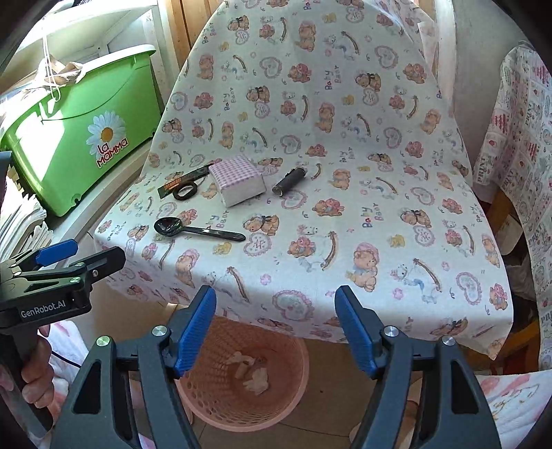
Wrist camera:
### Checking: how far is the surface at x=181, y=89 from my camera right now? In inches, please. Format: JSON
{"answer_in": 10}

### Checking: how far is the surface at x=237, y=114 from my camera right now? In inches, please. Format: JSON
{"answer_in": 12}

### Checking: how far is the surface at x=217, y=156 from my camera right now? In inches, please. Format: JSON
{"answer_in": 13}

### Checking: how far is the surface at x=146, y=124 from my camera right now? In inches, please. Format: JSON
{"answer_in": 17}

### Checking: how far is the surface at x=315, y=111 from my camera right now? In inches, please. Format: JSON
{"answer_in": 11}

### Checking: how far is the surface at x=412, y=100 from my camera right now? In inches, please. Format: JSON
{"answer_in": 8}

